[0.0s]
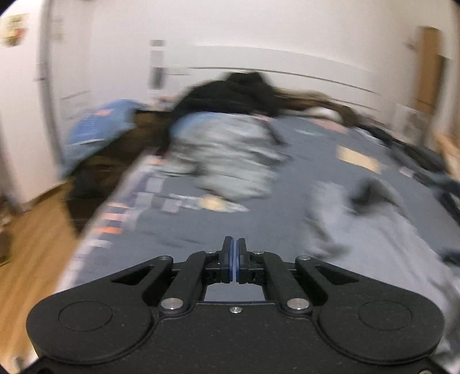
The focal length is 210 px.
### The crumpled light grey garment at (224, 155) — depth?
About 58.0cm from the camera.

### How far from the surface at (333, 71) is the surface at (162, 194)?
Just about 172.8cm.

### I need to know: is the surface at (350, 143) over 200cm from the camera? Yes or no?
No

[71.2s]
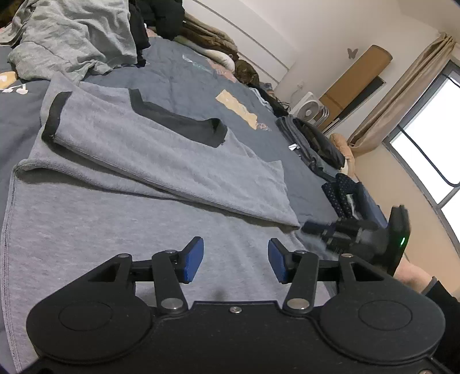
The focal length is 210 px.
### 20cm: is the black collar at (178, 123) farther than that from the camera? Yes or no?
Yes

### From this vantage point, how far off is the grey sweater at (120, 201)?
The grey sweater at (120, 201) sits about 20.3cm away.

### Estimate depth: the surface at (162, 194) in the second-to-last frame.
It's about 56.5cm away.

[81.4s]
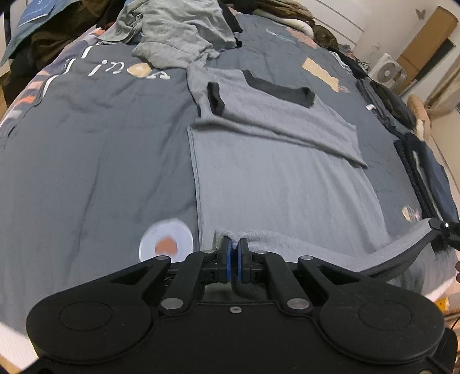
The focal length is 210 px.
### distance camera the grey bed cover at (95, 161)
Close to 26.6cm.

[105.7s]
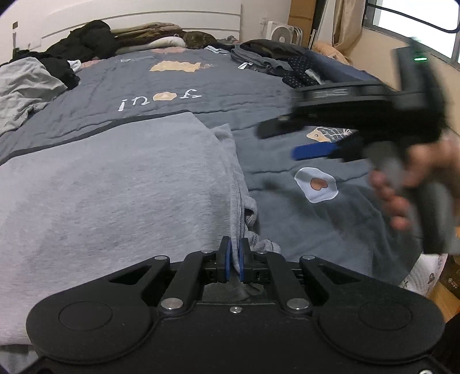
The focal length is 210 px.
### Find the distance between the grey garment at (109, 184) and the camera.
Roughly 19.3cm.

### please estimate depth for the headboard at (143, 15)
Maybe 111.5cm.

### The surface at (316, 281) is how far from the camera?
The camera is 7.6cm from the surface at (316, 281).

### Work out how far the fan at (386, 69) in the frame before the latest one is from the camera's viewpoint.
137.4cm or so.

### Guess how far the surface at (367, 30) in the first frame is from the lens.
Estimated at 129.0cm.

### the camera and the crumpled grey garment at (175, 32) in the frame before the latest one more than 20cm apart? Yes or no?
Yes

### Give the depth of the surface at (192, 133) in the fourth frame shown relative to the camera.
The camera is 27.2cm from the surface at (192, 133) in the fourth frame shown.

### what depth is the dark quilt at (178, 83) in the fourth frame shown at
I'd say 54.5cm.

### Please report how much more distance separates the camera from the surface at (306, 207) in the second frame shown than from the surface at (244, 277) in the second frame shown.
Around 30.3cm, I think.

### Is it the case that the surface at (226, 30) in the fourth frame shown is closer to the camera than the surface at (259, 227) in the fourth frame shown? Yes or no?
No

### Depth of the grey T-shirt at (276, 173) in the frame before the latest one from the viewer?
I'd estimate 37.3cm.

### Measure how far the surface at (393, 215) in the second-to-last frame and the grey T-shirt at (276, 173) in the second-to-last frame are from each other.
I'd say 38.8cm.

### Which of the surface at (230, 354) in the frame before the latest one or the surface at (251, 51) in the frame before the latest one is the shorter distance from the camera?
The surface at (230, 354) in the frame before the latest one, it seems.

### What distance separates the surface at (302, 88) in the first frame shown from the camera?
158.9cm or so.

